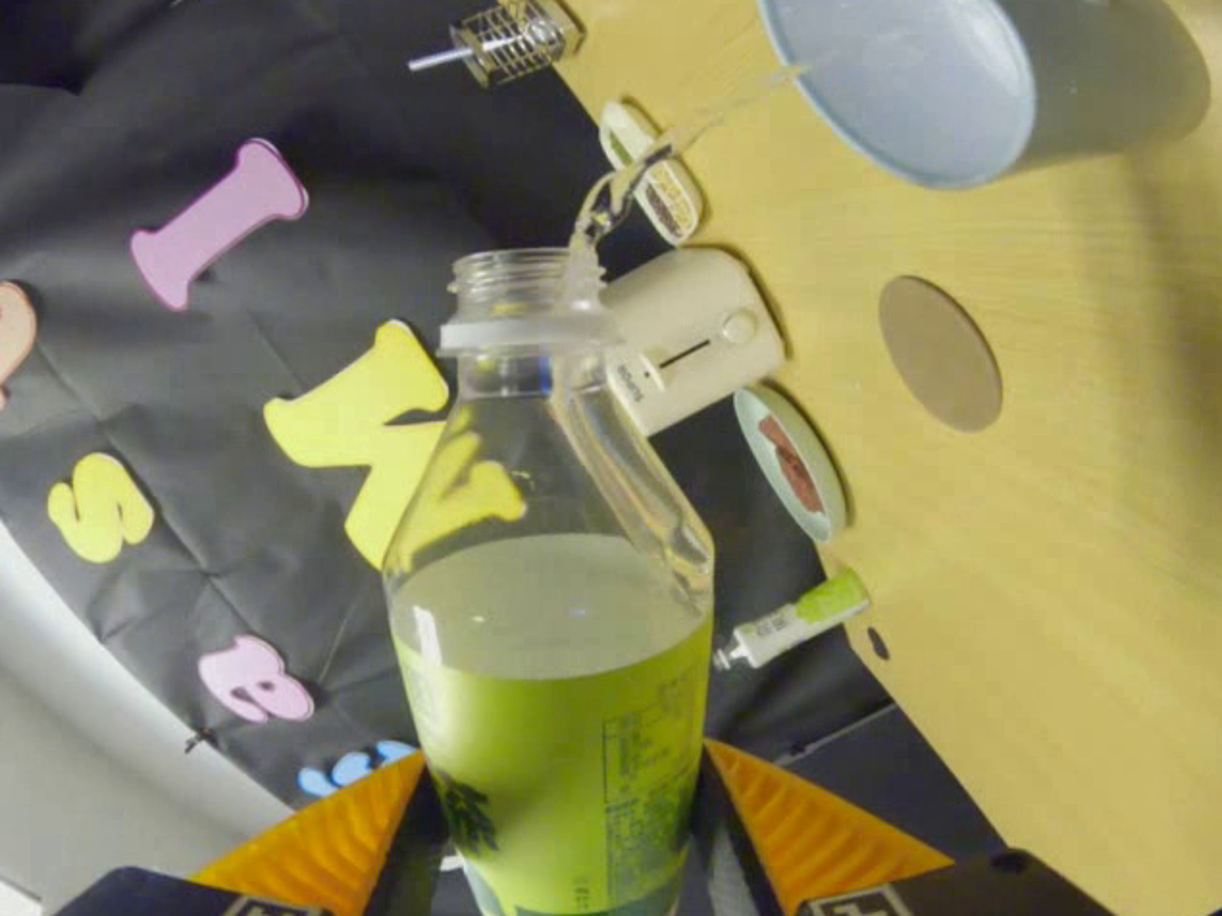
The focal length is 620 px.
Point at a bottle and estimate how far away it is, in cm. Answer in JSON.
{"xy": [549, 589], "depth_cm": 9.3}
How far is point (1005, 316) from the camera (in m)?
0.23
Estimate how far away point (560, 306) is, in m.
0.10
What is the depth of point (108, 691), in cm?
109.6
